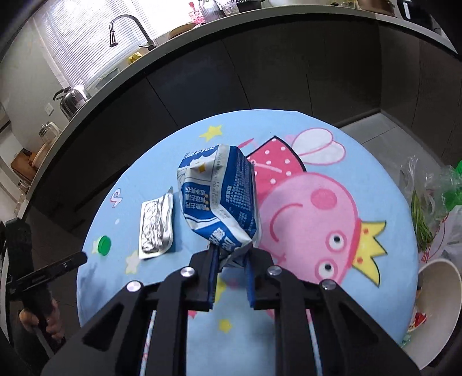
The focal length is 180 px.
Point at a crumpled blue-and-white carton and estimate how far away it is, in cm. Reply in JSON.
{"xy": [219, 199], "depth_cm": 12.2}
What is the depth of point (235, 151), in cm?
14.2
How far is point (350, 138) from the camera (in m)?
0.199
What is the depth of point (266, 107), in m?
0.776
